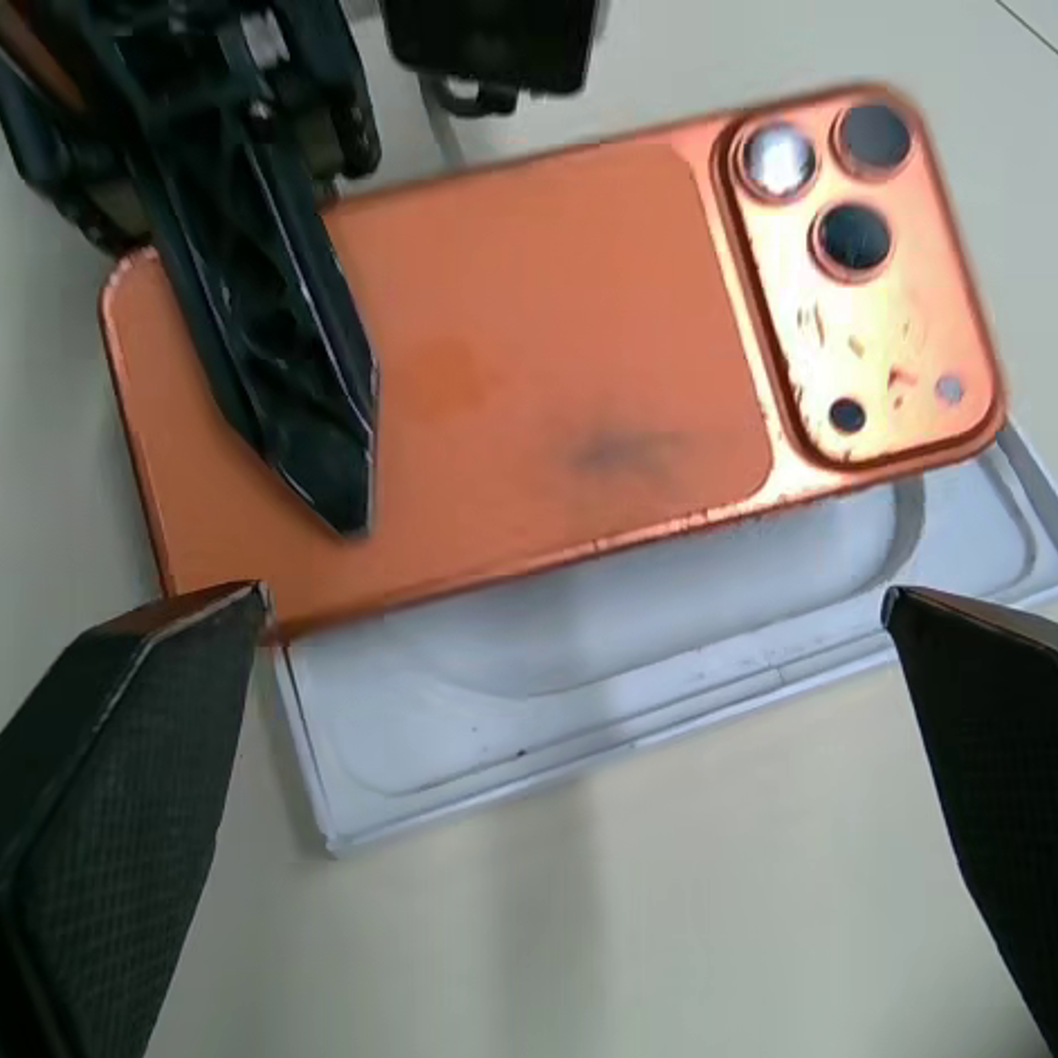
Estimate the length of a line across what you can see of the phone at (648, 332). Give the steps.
True size ≈ 15.4 cm
Endpoints: (136, 465), (960, 252)
Size in pixels = √((960 − 136)² + (465 − 252)²) = 851 px
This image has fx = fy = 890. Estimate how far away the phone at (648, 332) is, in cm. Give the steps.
Depth = focal length × true size ÷ size in pixels = 890 × 15.4 ÷ 851 = 16.1 cm
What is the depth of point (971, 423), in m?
0.161
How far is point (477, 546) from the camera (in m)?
0.147
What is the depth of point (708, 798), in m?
0.185
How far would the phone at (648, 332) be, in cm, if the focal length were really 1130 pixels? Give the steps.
Depth = focal length × true size ÷ size in pixels = 1130 × 15.4 ÷ 851 = 20.4 cm
